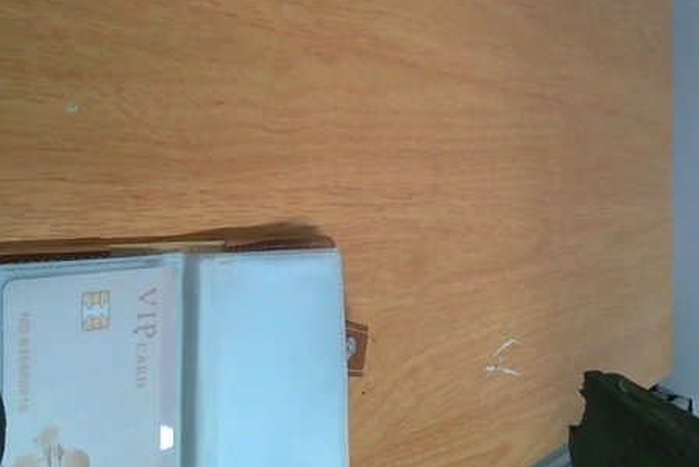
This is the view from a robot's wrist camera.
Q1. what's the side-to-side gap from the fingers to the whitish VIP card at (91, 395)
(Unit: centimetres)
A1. For the whitish VIP card at (91, 395): 5.7 cm to the left.

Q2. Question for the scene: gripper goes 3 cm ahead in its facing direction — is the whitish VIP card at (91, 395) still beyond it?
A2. Yes.

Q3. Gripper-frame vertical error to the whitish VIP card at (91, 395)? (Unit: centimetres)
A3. The gripper's vertical error to the whitish VIP card at (91, 395), expressed in its own frame, is 6.0 cm down.

